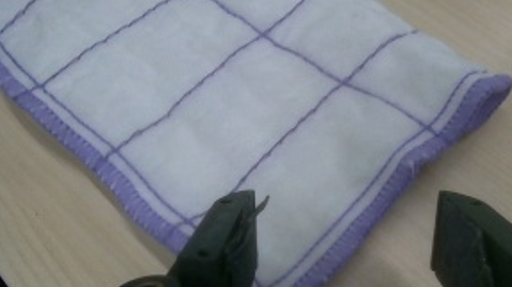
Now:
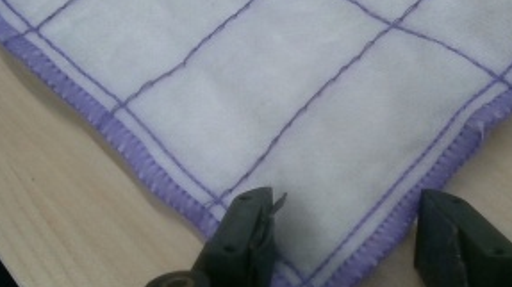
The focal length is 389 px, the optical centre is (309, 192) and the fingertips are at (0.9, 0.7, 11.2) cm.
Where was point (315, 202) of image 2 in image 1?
[277, 228]
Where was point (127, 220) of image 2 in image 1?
[118, 248]
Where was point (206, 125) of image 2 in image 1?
[184, 167]
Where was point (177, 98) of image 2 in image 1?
[162, 145]
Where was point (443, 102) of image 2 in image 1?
[382, 146]
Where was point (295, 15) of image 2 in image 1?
[262, 73]
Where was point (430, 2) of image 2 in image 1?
[373, 64]
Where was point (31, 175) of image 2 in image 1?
[34, 211]
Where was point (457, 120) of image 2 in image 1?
[393, 160]
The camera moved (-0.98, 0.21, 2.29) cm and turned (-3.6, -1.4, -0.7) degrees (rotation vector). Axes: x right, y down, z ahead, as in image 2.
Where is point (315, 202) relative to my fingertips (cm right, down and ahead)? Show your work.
Match in image 1: (277, 228)
Lens distortion: small
Corrected for the turn = (277, 228) rotated by (3.6, 1.4, 0.7) degrees = (286, 203)
Disparity in x = 286 − 315 = -29 px
Pixels from centre = 286 − 309 = -23 px
Depth = (focal length × move right − pixels from centre × move ahead) ÷ disparity = (389 × (-0.98) − (-23) × 2.29) ÷ (-29) = (-381.22 − (-52.67)) ÷ (-29) = -328.55 ÷ (-29) = 11.3 cm
Right of the camera = (x − centre x) × depth ÷ focal length = (315 − 309) × 11.3 ÷ 389 = 0.2 cm
Down from the camera = (y − centre y) × depth ÷ focal length = (202 − 192) × 11.3 ÷ 389 = 0.3 cm
Offset = (right, down, depth) − fingertips = (0.2, 0.3, 11.3) − (0.9, 0.7, 11.2) = (-0.7, -0.4, 0.1) cm
If I closed now, would that point be between the fingertips? yes
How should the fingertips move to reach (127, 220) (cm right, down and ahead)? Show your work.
Match in image 1: (118, 248)
Lens distortion: small
Corrected for the turn = (118, 248) rotated by (3.6, 1.4, 0.7) degrees = (130, 221)
Disparity in x = 130 − 127 = 3 px, too small to triangulate
Estimated depth ≈ 11.9 cm
Right of the camera = (x − centre x) × depth ÷ focal length = (127 − 309) × 11.9 ÷ 389 = -5.6 cm
Down from the camera = (y − centre y) × depth ÷ focal length = (220 − 192) × 11.9 ÷ 389 = 0.9 cm
Offset = (right, down, depth) − fingertips = (-5.6, 0.9, 11.9) − (0.9, 0.7, 11.2) = (-6.5, 0.2, 0.7) cm
If I closed now, would that point be between the fingertips? no
